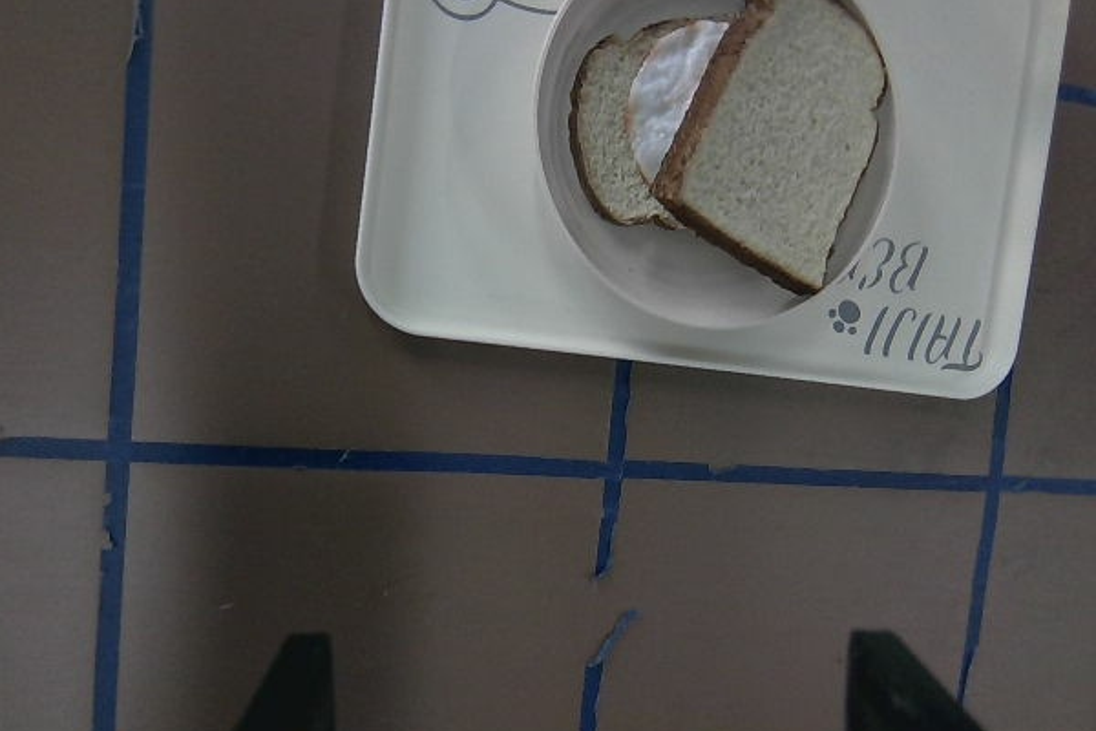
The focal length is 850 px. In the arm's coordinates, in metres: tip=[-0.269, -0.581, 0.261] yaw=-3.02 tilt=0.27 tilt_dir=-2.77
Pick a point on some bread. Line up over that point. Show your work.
Bread: pixel (764, 163)
Spot straight below the gripper: (405, 446)
Offset right in the picture ≈ 0.165 m
Offset up in the picture ≈ 0.132 m
Picture right, in the arm's axes = (cos(yaw), sin(yaw)) = (cos(-3.02), sin(-3.02)) = (-0.993, -0.121)
Picture up, in the arm's axes = (-sin(yaw), cos(yaw)) = (0.121, -0.993)
Move = offset right × picture right + offset up × picture up = 0.165 × (-0.993, -0.121) + 0.132 × (0.121, -0.993) = (-0.148, -0.151) m
Goal = tip + move = (-0.269, -0.581) + (-0.148, -0.151) = (-0.417, -0.732) m
Length of the move = √((-0.148)² + (-0.151)²) = 0.211 m
Lined up already (within 0.02 m)? 0.211 ≥ 0.02, so no
